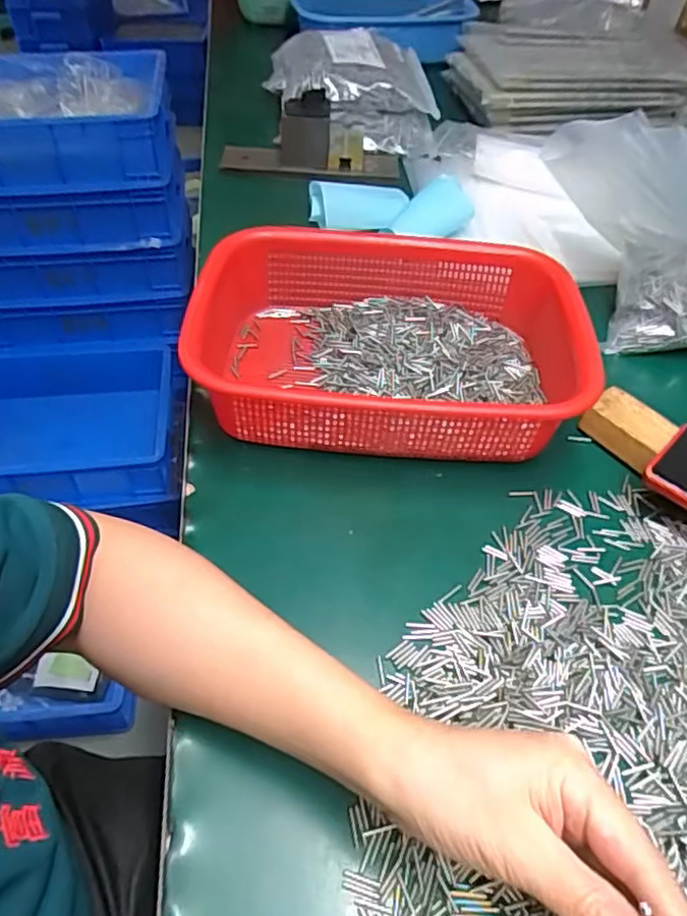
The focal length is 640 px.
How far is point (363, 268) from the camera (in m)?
0.463
